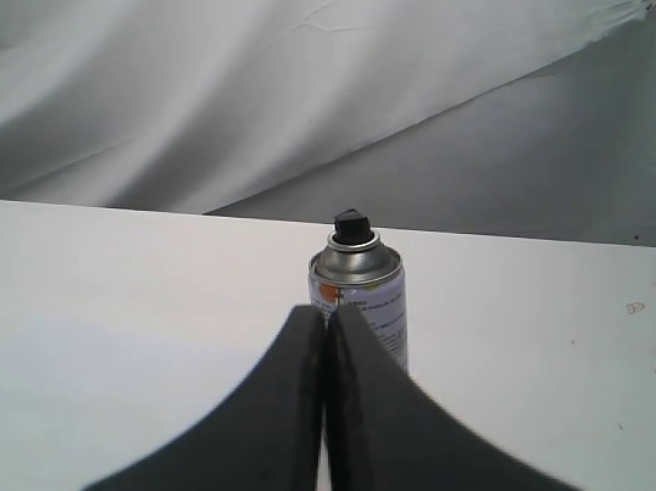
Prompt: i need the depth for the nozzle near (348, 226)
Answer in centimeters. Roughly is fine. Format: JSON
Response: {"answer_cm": 36}

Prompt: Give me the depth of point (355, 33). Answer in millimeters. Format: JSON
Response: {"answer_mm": 914}

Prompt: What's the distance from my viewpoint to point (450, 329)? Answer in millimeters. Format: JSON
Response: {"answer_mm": 533}

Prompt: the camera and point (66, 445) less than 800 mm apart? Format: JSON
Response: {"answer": true}

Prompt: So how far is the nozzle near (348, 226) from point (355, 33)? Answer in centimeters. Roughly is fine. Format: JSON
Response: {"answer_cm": 64}

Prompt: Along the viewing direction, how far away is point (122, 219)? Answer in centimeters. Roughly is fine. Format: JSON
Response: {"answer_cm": 85}

